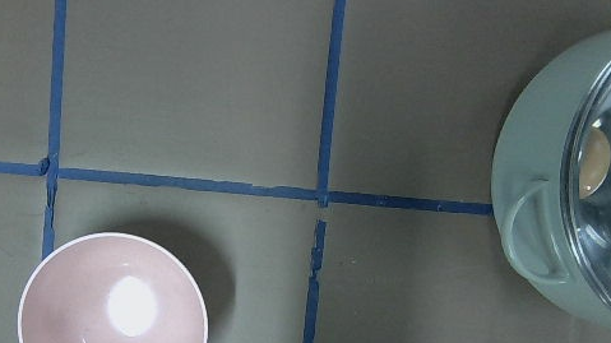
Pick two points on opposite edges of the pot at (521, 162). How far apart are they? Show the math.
Actual span: about 20.6 cm
Edge pixels: (575, 45), (575, 315)
Span in pixels = 315 - 45 = 270 px
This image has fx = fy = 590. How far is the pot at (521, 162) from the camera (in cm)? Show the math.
Distance from the camera = focal length * actual span / span in pixels = 590 * 20.6 / 270 = 45.0 cm
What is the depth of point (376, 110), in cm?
51.5
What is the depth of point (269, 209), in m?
0.523
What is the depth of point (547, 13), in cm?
50.6
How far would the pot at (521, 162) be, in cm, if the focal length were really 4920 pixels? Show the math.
Distance from the camera = focal length * actual span / span in pixels = 4920 * 20.6 / 270 = 375.4 cm
